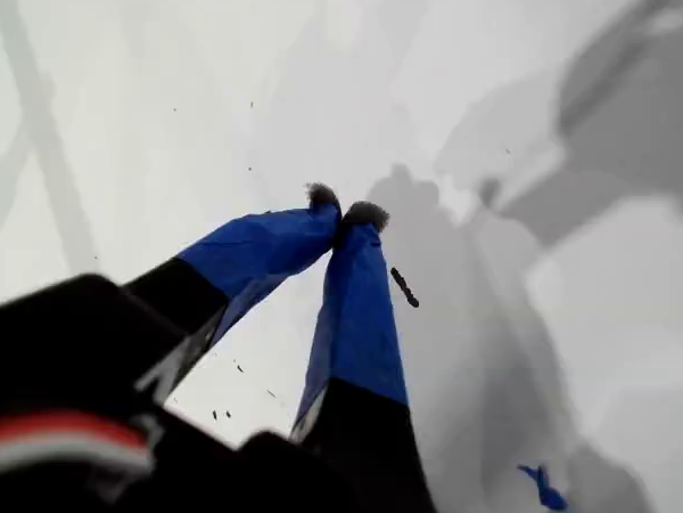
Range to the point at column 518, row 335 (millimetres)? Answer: Approximately 142 millimeters.
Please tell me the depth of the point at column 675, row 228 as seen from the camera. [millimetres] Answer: Roughly 120 millimeters from the viewpoint.
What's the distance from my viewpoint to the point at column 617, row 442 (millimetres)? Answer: It's roughly 133 millimeters from the lens.
